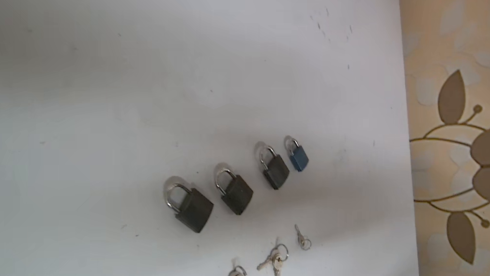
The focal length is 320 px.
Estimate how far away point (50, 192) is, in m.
0.241
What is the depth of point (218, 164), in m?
0.353
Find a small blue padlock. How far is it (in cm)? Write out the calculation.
Pixel: (298, 157)
Endpoints: (287, 136), (304, 169)
Span in pixels = sqrt((304 - 287)^2 + (169 - 136)^2) = 37 px
True span ≈ 4.7 cm
Distance = focal length * true span / span in pixels = 320 * 4.7 / 37 = 40.6 cm
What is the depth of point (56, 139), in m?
0.246
